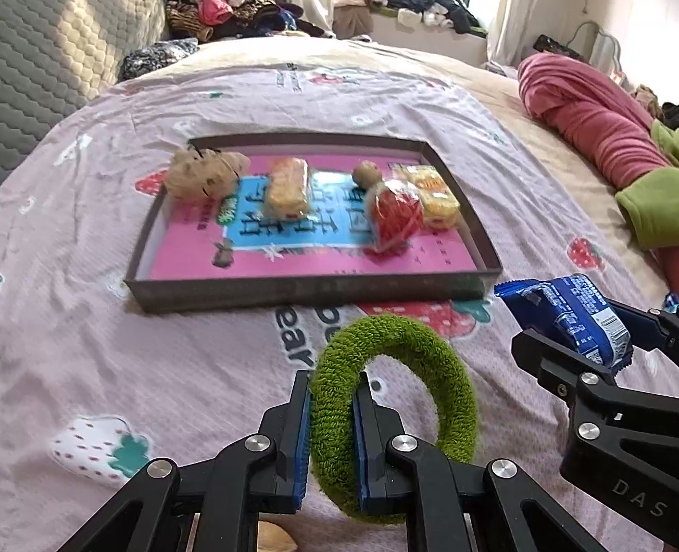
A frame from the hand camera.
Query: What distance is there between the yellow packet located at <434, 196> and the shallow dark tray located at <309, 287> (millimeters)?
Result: About 165 millimeters.
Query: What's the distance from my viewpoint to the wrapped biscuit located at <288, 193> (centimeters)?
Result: About 28.0 centimeters.
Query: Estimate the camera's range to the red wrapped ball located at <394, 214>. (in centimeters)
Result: About 25.9 centimeters.
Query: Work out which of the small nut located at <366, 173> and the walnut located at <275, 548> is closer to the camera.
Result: The walnut.
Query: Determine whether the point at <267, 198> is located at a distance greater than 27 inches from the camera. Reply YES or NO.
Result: NO.
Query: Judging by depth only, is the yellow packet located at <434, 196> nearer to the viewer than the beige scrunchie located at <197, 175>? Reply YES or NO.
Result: NO.
